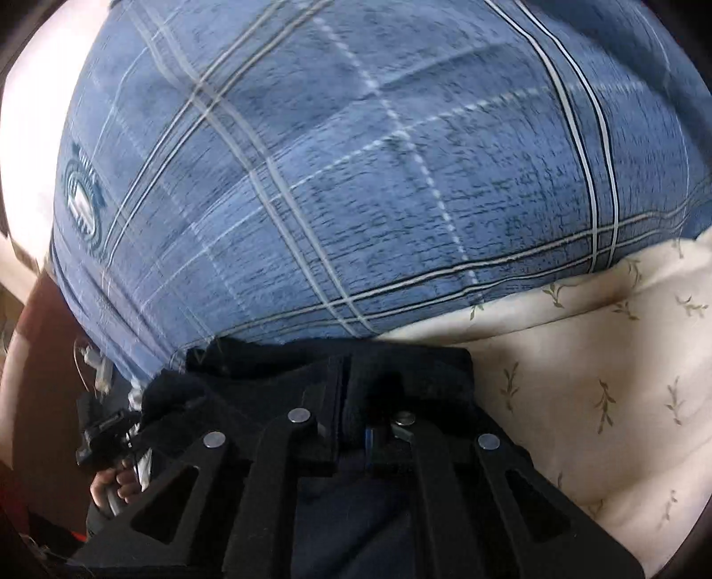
Roughly how far is the surface at x=309, y=326 from the plaid pillow at x=356, y=156 in the actual scene?
It's about 12.4 centimeters.

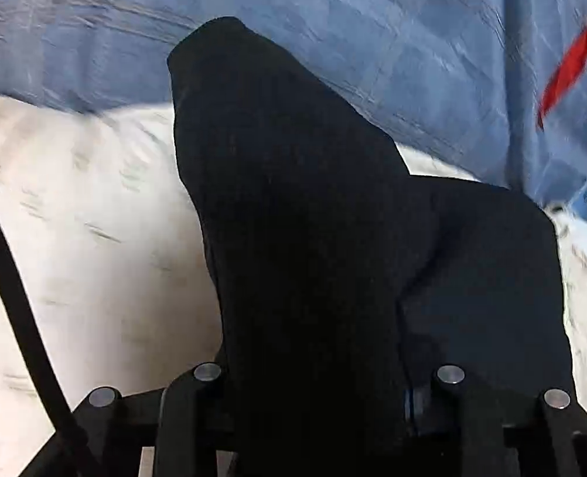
Roughly how far is the surface at x=74, y=256 from the surface at x=536, y=45 in the actual scene?
It's about 51.4 centimeters.

